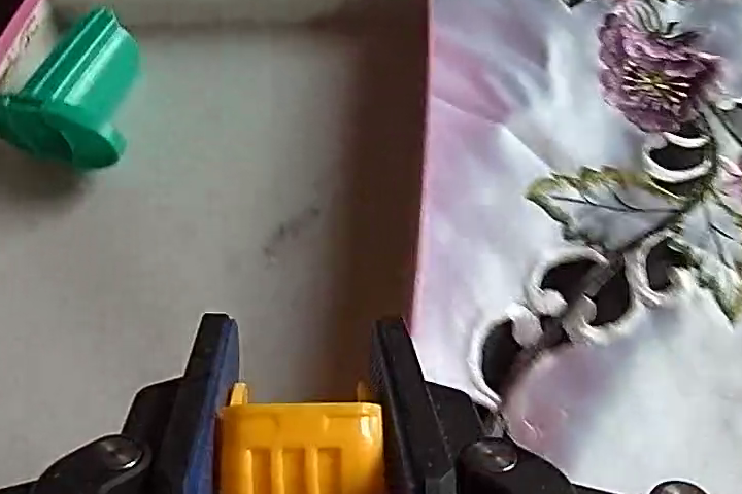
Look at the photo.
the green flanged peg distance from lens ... 22 centimeters
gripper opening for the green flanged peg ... 6 centimeters
